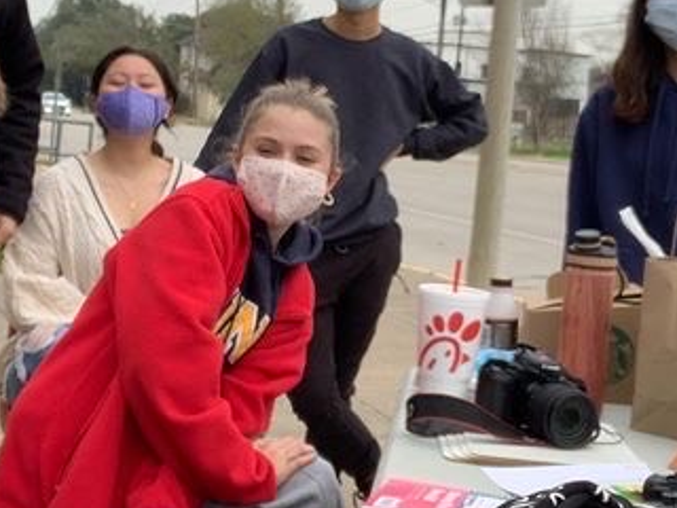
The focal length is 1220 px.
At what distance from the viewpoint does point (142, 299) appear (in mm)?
2262

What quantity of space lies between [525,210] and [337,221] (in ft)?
47.9

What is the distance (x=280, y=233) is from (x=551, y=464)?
0.77 meters

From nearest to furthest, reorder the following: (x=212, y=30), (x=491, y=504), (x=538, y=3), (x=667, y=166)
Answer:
(x=491, y=504)
(x=667, y=166)
(x=538, y=3)
(x=212, y=30)

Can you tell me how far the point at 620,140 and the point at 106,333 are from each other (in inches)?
57.5

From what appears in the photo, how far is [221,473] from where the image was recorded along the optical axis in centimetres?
224

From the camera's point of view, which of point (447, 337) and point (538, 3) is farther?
point (538, 3)

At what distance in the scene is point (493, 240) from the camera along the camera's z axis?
583 cm

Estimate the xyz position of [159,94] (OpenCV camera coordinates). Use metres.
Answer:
(-0.54, -0.48, 3.67)

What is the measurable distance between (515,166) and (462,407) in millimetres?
30834

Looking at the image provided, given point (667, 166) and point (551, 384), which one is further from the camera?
point (667, 166)

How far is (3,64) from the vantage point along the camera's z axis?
11.8ft

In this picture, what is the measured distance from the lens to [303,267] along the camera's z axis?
267 centimetres

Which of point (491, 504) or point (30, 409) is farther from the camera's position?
point (30, 409)

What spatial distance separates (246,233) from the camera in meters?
2.47

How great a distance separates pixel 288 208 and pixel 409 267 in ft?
26.4

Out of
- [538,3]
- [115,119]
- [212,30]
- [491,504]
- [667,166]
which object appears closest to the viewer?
[491,504]

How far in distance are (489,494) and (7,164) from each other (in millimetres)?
2039

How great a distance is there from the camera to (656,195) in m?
3.04

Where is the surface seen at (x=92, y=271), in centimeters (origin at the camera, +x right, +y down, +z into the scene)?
(-70, 5, 348)

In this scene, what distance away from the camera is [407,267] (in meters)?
10.5

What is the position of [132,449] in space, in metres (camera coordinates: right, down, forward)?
(-0.38, 0.36, 2.29)

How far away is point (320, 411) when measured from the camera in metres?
3.56
